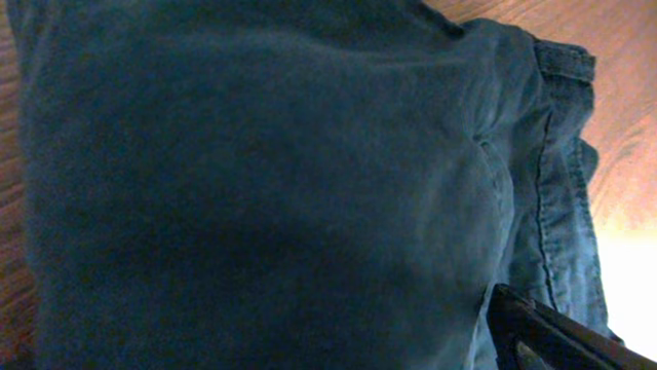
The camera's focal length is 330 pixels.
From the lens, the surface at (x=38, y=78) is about 8 centimetres away.
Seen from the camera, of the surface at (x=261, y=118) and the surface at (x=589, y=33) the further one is the surface at (x=589, y=33).
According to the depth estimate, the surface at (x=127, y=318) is 8 centimetres from the camera.
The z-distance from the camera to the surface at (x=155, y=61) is 9 centimetres.
